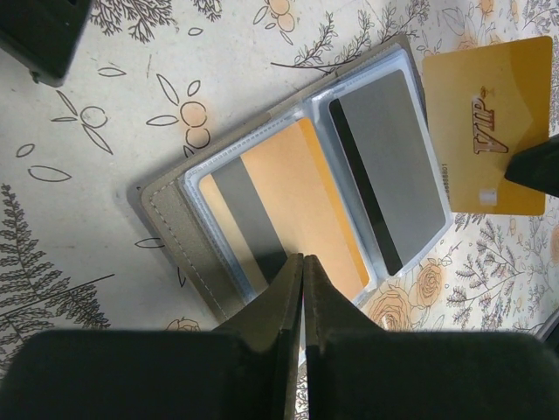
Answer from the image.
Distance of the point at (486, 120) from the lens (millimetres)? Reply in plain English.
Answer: Measured from the camera, the point at (486, 120) is 172mm away.
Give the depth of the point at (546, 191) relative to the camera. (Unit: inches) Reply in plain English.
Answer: From where the picture was taken, the point at (546, 191) is about 6.5in away.
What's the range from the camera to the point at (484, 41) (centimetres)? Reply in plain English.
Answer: The point at (484, 41) sits 24.8cm from the camera.
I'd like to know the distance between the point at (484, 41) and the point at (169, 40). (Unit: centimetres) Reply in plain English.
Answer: Going straight from the point at (484, 41) to the point at (169, 40) covers 22.3cm.
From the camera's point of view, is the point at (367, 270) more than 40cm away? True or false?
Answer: False
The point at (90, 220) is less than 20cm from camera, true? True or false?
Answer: True
